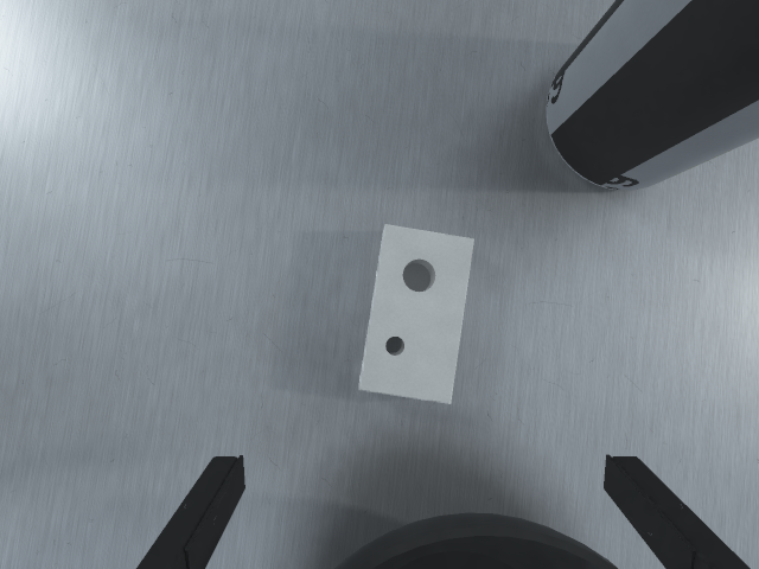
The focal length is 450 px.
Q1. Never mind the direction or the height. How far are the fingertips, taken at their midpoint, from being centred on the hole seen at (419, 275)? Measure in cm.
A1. Approximately 5.9 cm.

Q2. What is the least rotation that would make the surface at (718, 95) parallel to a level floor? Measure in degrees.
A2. Approximately 90°.

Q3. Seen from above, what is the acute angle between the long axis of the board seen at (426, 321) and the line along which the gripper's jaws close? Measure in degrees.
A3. Approximately 81°.

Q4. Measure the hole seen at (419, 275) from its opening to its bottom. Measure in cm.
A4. Approximately 1.2 cm.

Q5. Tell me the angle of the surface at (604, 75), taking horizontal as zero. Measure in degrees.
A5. Approximately 90°.

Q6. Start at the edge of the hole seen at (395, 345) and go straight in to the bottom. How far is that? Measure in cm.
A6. Approximately 1.2 cm.

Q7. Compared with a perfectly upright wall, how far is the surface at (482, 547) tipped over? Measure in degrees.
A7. Approximately 52°.

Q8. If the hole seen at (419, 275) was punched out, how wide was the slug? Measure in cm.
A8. Approximately 1.3 cm.

